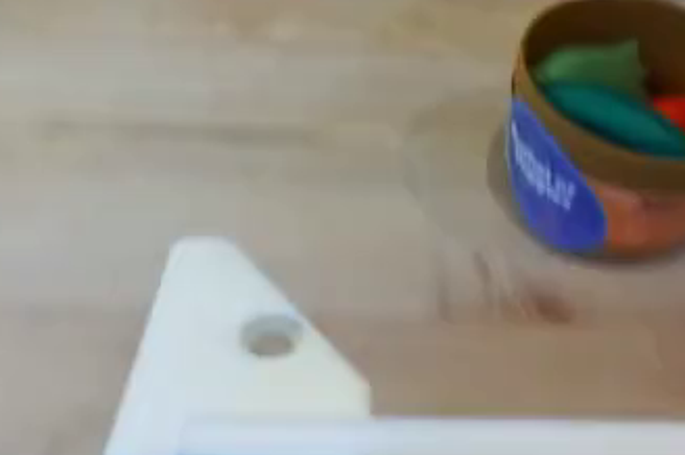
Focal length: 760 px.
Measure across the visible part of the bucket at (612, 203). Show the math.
Actual size ≈ 14.8 cm
Edges: (632, 255), (661, 0)
Apparent size = √((661 − 632)² + (255 − 0)²) = 257 px
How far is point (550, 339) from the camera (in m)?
0.393
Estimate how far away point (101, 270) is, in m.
0.403
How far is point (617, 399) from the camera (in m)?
0.373
